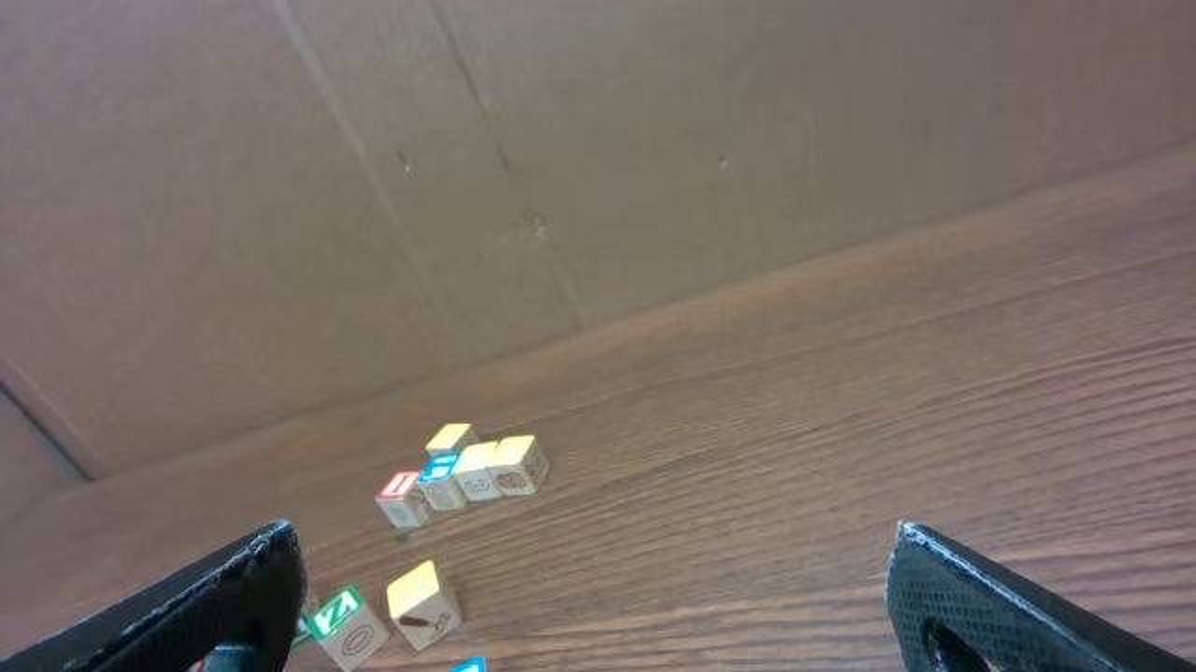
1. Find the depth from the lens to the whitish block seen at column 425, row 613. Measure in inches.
13.5
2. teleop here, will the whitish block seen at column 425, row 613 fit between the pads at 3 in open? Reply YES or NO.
YES
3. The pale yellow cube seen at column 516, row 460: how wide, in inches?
1.5
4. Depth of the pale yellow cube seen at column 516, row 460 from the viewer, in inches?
16.9
